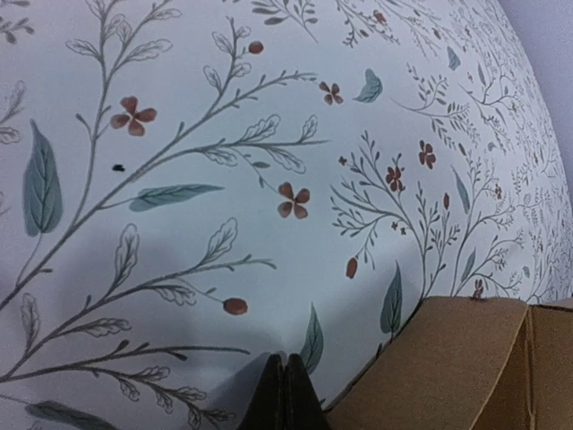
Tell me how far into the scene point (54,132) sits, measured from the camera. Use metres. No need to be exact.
About 0.07 meters

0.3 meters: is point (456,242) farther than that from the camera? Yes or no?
No

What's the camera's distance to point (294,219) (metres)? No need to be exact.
About 0.11 meters

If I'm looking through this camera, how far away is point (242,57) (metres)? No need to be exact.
About 0.11 meters

